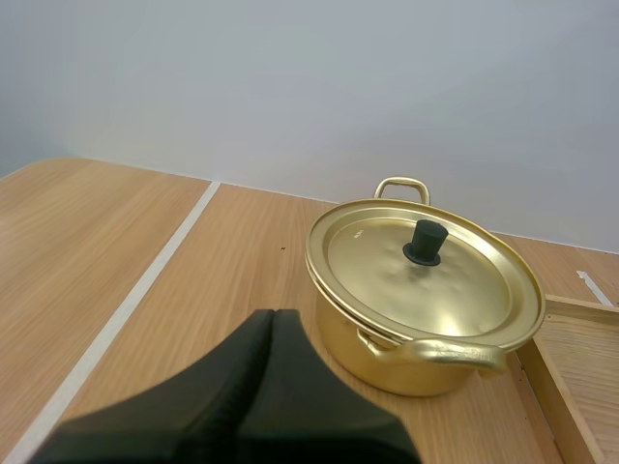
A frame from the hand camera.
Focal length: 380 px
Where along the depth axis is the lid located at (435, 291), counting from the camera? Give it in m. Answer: Approximately 0.243 m.
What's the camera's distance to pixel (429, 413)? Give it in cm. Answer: Approximately 25.2 cm.
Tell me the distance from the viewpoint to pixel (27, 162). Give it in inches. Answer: Approximately 19.6 in.
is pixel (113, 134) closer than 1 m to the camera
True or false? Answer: True.
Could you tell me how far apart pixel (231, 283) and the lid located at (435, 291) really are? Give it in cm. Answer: Approximately 17.4 cm.
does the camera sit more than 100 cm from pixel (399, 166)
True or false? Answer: False.
